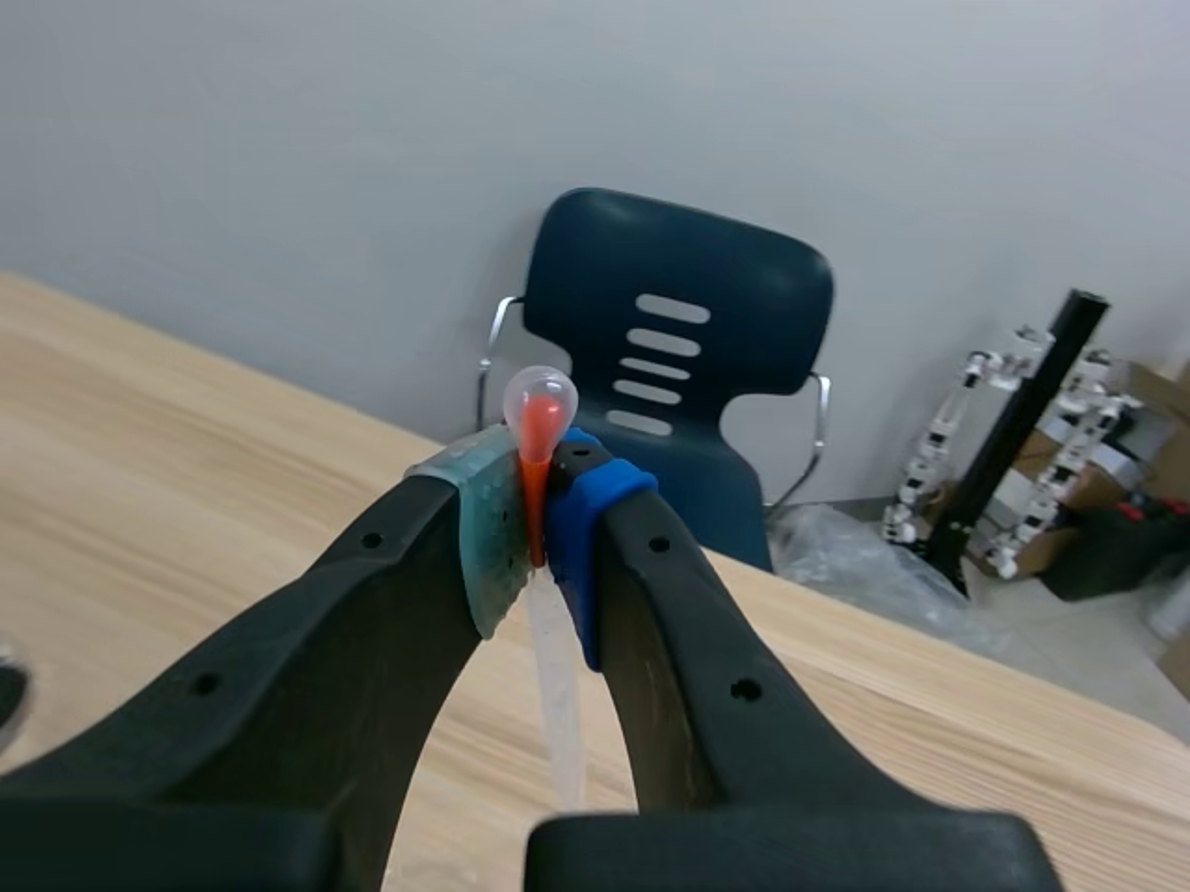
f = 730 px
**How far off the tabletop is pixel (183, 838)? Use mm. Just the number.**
279

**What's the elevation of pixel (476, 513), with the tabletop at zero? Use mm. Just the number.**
258

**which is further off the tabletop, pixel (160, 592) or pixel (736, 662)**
pixel (736, 662)

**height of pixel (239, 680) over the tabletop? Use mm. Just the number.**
268

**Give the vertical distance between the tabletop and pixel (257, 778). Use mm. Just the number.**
263

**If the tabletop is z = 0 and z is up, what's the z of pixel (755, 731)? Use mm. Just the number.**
278

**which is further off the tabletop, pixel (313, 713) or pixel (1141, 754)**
pixel (313, 713)

